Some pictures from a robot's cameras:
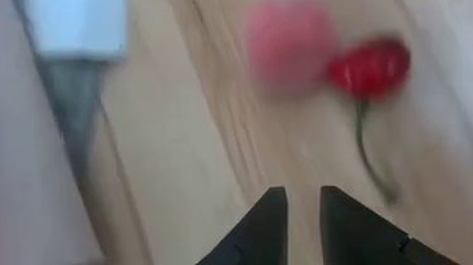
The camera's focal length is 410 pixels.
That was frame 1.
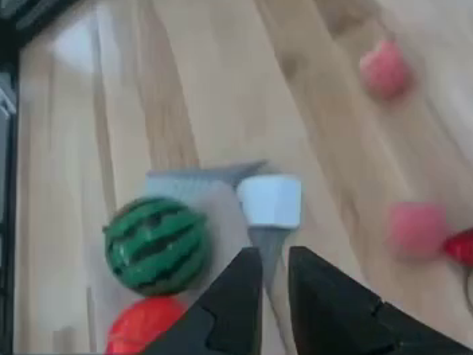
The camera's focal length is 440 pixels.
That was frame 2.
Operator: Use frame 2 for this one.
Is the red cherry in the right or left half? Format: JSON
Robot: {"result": "right"}
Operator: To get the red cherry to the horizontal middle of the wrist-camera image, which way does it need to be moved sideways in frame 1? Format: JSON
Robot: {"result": "left"}
